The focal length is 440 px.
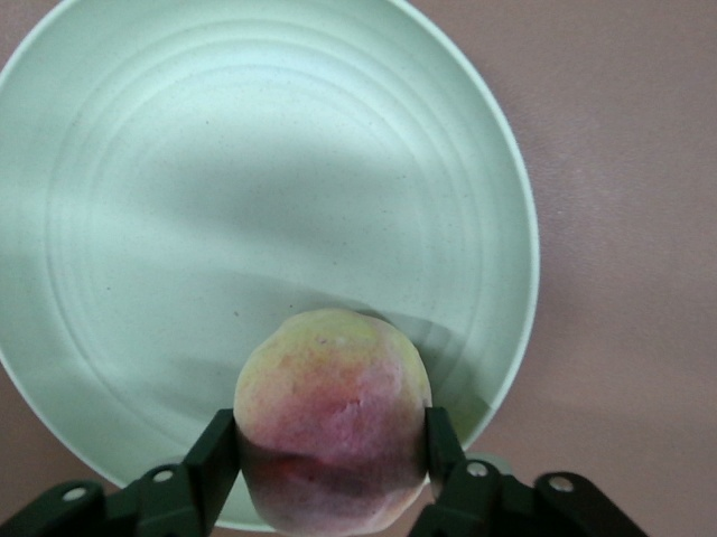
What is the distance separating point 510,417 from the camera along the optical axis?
0.605 ft

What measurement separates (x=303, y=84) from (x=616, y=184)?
12.5cm

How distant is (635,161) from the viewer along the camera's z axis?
0.526 feet

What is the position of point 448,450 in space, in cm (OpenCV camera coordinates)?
(2.5, 5.2, 12.5)

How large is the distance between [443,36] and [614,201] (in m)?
0.089

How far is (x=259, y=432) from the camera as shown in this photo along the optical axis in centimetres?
13.3

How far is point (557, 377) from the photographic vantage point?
0.587 feet

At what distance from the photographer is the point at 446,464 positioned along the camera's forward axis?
4.71 inches

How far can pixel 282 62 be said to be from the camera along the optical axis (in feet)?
0.542

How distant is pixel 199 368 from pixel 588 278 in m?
0.168

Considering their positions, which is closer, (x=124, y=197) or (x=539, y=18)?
(x=539, y=18)

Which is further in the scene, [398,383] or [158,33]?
[158,33]

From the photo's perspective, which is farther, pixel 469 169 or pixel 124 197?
pixel 124 197

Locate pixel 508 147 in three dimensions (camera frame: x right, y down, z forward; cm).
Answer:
(5.0, -4.2, 14.7)

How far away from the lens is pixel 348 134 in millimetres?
169

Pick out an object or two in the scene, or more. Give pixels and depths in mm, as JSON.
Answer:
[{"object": "pale green plate", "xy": [224, 168], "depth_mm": 177}]

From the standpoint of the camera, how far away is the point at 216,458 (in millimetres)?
131

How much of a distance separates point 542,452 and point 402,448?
8.8cm
